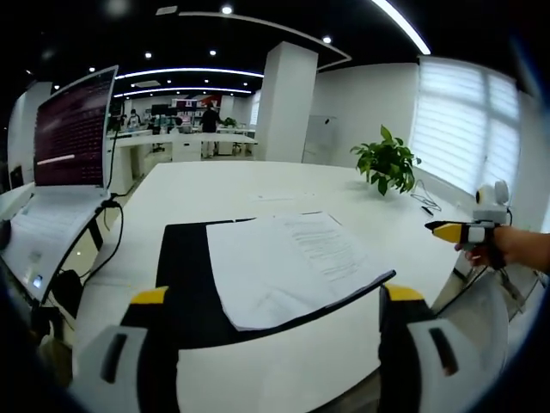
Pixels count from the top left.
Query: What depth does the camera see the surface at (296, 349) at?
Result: About 18.9cm from the camera.
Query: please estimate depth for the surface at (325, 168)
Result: Approximately 131.5cm.
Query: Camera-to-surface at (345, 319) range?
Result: The surface at (345, 319) sits about 23.8cm away.
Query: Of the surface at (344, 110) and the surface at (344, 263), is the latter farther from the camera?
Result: No
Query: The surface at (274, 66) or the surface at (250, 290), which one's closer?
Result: That would be the surface at (250, 290).
